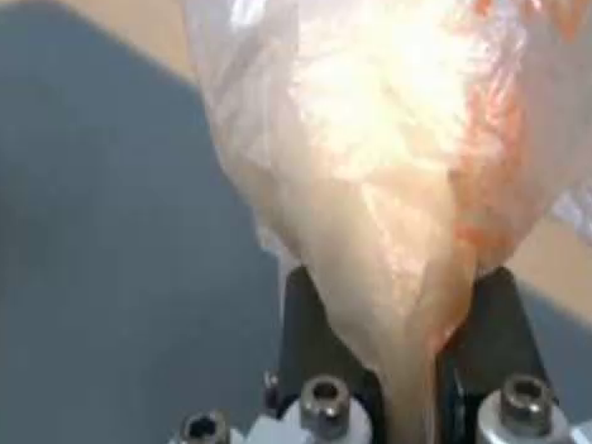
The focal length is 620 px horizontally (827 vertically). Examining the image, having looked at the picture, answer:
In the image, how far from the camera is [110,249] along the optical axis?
30.1 cm

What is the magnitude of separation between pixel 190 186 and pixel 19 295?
97 millimetres

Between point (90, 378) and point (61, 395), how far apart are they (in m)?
0.01

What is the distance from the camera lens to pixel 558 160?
0.11 metres

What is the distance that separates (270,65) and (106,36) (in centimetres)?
38.1

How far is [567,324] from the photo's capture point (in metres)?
0.28

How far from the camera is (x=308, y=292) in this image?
120mm

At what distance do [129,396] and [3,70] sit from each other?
252mm

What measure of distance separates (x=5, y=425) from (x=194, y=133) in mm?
181

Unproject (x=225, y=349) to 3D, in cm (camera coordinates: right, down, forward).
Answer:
(-2.9, 4.0, 26.0)

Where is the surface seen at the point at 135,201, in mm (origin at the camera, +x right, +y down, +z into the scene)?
(-83, -8, 327)

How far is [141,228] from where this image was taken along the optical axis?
312 mm

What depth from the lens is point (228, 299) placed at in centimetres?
28.0

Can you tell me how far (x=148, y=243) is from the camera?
30.5 centimetres

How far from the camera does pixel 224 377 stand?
0.816ft

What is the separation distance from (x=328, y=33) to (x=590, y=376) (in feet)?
0.66

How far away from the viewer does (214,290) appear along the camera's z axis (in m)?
0.28

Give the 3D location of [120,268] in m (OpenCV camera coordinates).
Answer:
(-0.081, 0.016, 0.291)
